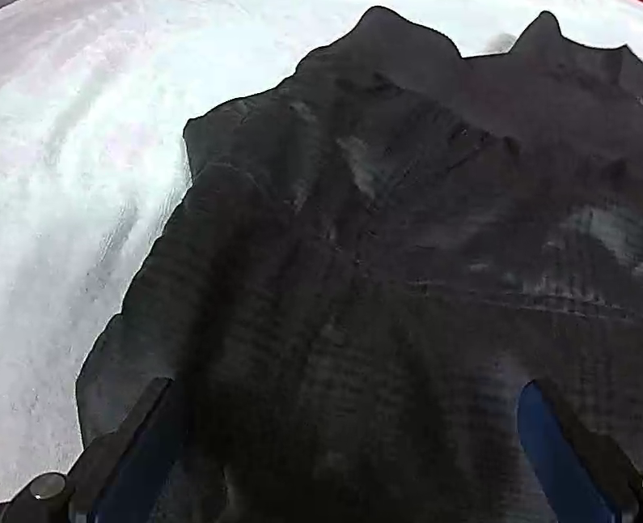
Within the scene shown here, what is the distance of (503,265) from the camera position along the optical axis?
165 millimetres

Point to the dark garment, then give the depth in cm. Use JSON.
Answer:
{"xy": [513, 304], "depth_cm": 15.6}

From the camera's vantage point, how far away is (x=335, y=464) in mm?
127

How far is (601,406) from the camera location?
13.2cm

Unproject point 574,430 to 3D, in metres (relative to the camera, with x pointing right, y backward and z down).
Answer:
(0.049, -0.084, 0.033)

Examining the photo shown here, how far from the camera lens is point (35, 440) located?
6.92 inches

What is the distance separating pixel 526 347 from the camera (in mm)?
146

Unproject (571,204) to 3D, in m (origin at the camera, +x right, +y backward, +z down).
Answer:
(0.098, -0.177, -0.022)

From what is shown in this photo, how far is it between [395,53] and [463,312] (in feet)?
0.561

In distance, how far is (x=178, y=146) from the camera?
271 millimetres

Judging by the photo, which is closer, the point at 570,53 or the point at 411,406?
the point at 411,406

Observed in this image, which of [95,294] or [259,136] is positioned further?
[95,294]

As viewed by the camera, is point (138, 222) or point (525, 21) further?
point (525, 21)

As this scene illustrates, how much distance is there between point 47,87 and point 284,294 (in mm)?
270

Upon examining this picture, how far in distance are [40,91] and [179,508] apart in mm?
303

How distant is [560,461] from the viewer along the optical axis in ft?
0.272

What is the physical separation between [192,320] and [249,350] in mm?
19

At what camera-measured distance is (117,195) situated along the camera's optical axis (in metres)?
0.248
